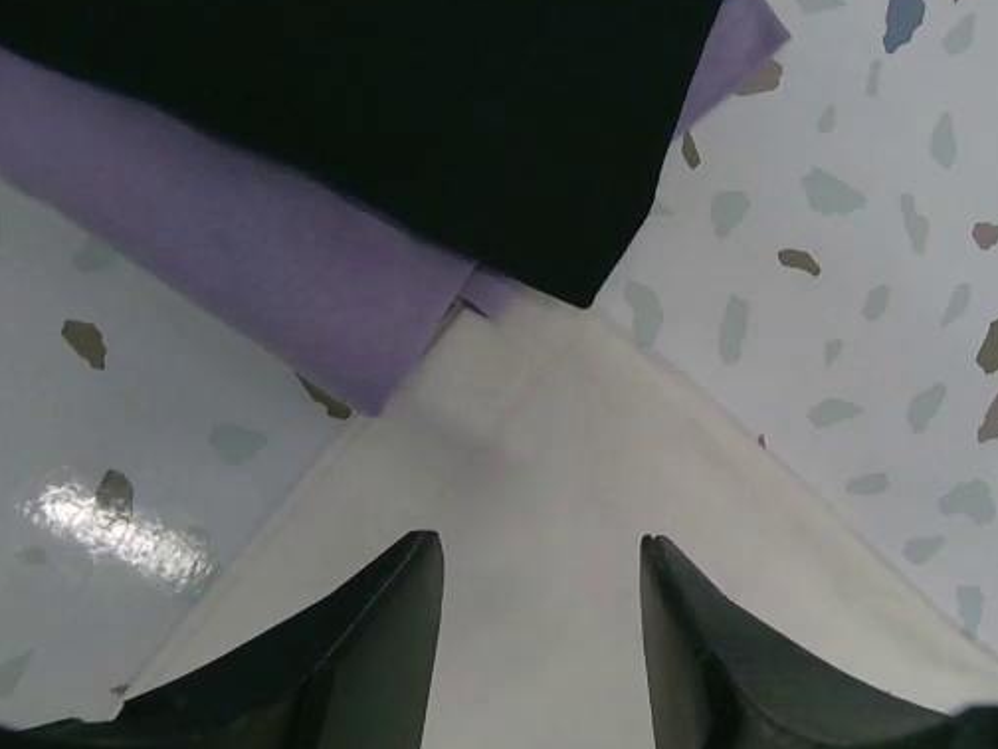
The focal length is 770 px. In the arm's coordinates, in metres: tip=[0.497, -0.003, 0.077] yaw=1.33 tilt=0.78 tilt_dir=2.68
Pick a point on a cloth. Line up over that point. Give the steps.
Cloth: pixel (305, 270)
Going straight down, the gripper lands at: (495, 494)
Error right in the image ≈ -0.045 m
Error up in the image ≈ 0.055 m
Image right, in the arm's axes = (cos(yaw), sin(yaw)) = (cos(1.33), sin(1.33)) = (0.238, 0.971)
Image up, in the arm's axes = (-sin(yaw), cos(yaw)) = (-0.971, 0.238)
Move = error right · image right + error up · image up = -0.045 · (0.238, 0.971) + 0.055 · (-0.971, 0.238) = (-0.064, -0.031) m
New position = tip + move = (0.497, -0.003) + (-0.064, -0.031) = (0.433, -0.034) m
Length of the move = √((-0.064)² + (-0.031)²) = 0.071 m
Already lined up (within 0.02 m)? 0.071 ≥ 0.02, so no
